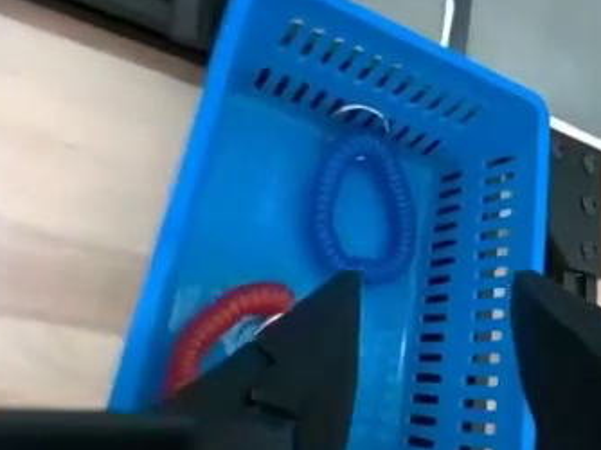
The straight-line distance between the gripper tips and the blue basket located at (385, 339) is 111 mm.
